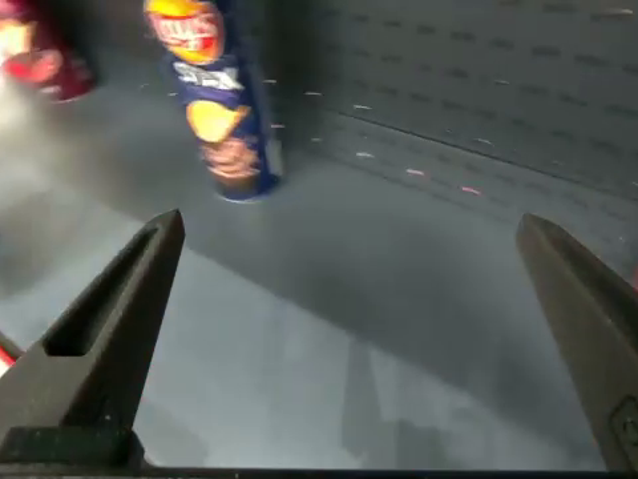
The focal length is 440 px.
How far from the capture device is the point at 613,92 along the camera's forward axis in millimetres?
266

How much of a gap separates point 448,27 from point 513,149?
0.11 m

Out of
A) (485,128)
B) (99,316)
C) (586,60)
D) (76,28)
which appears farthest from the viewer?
(76,28)

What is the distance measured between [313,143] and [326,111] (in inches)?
1.68

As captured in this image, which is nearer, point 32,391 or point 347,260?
point 32,391

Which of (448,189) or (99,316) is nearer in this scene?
(99,316)

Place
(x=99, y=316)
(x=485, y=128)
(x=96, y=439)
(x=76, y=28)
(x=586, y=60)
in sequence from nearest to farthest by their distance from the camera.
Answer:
1. (x=96, y=439)
2. (x=99, y=316)
3. (x=586, y=60)
4. (x=485, y=128)
5. (x=76, y=28)

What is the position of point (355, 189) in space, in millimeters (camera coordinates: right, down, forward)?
(34, -47, 406)

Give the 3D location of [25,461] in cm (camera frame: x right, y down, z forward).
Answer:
(-3.9, 3.0, 5.8)

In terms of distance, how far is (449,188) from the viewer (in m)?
0.39

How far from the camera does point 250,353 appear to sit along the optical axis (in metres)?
0.32

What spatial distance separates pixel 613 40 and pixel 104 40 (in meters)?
0.51

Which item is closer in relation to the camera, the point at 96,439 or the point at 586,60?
the point at 96,439

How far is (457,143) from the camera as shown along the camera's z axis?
1.165 feet

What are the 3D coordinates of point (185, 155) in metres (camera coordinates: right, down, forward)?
(-0.141, -0.089, 0.460)

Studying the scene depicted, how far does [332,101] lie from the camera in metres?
0.39

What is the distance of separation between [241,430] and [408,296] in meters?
0.15

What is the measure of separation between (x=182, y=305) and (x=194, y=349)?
0.136 ft

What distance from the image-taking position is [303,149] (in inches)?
17.49

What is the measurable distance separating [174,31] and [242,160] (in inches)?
4.43

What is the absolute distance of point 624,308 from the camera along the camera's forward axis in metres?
0.09

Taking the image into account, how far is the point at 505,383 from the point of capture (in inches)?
11.26

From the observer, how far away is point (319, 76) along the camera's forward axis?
0.38m
